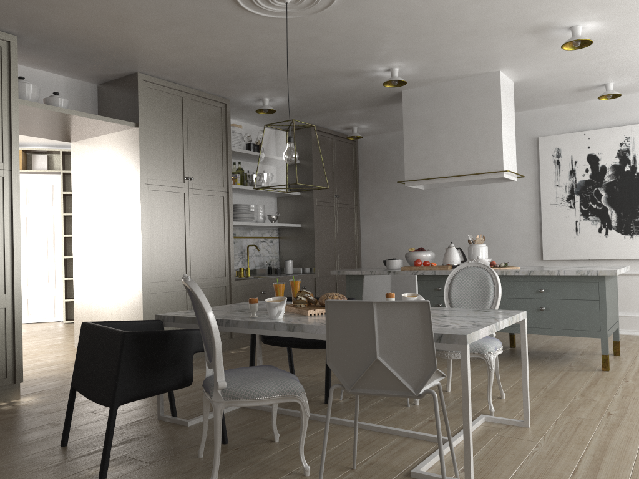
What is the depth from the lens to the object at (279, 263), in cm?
629.7
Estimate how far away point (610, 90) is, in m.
5.031
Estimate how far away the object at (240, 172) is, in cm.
586.9
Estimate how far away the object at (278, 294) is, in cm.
298.3
